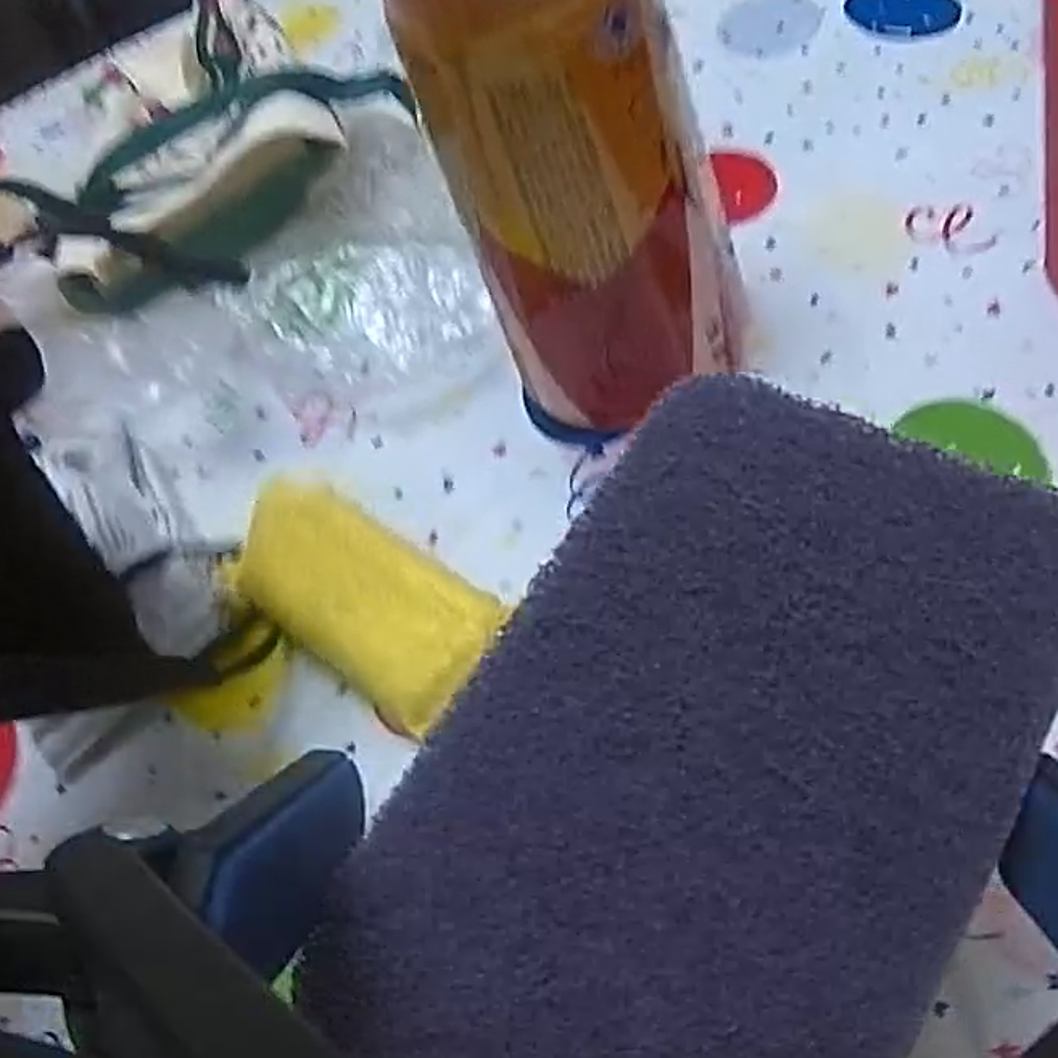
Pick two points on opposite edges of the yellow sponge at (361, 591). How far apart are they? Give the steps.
Real span ~ 3.8 cm
Edge pixels: (316, 660), (398, 535)
Apparent span = sqrt((398 - 316)**2 + (660 - 535)**2) = 149 px
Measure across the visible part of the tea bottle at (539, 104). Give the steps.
Real span ~ 6.3 cm
Edge pixels: (426, 140), (680, 61)
Apparent span = sqrt((680 - 426)**2 + (140 - 61)**2) = 266 px
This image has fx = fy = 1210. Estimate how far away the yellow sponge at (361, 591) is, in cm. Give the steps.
Distance = focal length * real span / apparent span = 1210 * 3.8 / 149 = 30.9 cm
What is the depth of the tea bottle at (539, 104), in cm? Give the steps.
Distance = focal length * real span / apparent span = 1210 * 6.3 / 266 = 28.7 cm
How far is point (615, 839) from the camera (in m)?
0.127
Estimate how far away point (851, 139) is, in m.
0.400
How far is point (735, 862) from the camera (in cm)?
12.5
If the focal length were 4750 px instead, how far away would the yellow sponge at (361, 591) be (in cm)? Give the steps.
Distance = focal length * real span / apparent span = 4750 * 3.8 / 149 = 121.1 cm
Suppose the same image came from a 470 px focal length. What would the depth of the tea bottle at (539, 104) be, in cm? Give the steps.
Distance = focal length * real span / apparent span = 470 * 6.3 / 266 = 11.1 cm
